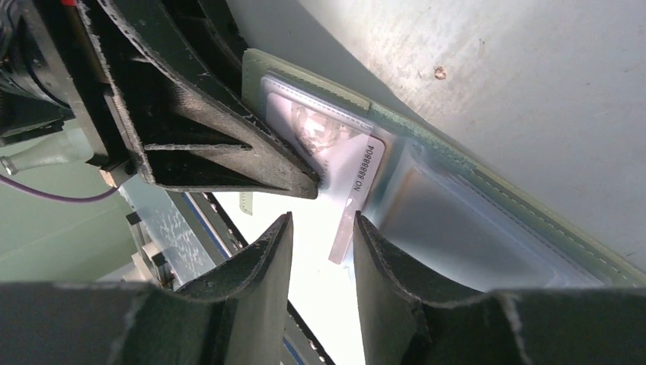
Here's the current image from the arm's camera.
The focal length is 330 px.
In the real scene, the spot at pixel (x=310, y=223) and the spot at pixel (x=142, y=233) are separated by 81.1 cm, point to point.
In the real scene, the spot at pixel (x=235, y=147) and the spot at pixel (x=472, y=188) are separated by 9.6 cm, point to point.
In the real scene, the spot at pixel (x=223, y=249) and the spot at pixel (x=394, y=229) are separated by 29.0 cm, point to point.
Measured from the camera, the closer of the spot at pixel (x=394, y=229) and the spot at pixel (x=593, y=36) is the spot at pixel (x=593, y=36).
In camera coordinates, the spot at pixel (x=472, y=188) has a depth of 11.0 cm.
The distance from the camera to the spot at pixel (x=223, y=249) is 37.6 cm.
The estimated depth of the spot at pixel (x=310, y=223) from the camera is 17.0 cm.
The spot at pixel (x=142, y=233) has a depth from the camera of 83.1 cm.
